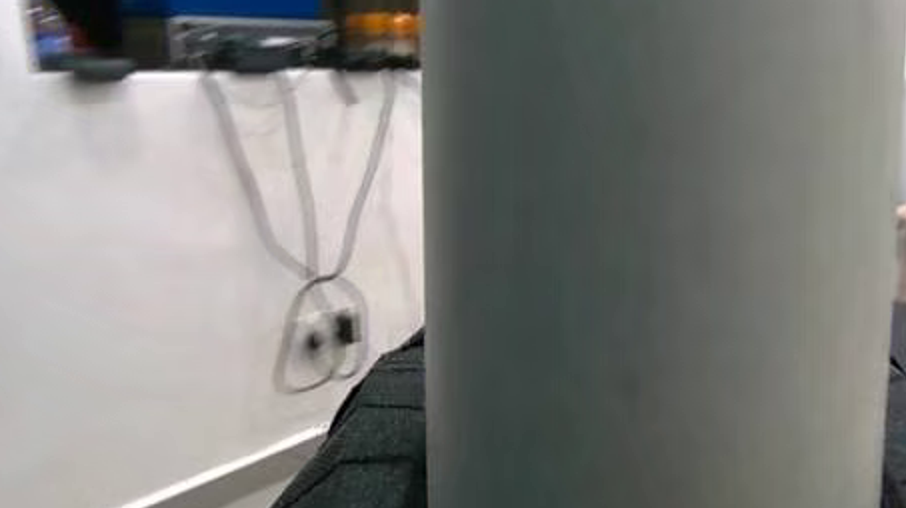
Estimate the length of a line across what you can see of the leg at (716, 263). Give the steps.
Actual span ≈ 3.5 cm
Endpoints: (426, 263), (892, 263)
Span in the image = 892 − 426 = 466 px
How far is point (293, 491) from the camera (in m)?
0.068
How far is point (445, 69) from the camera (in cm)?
6.1
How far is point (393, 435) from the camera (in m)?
0.072
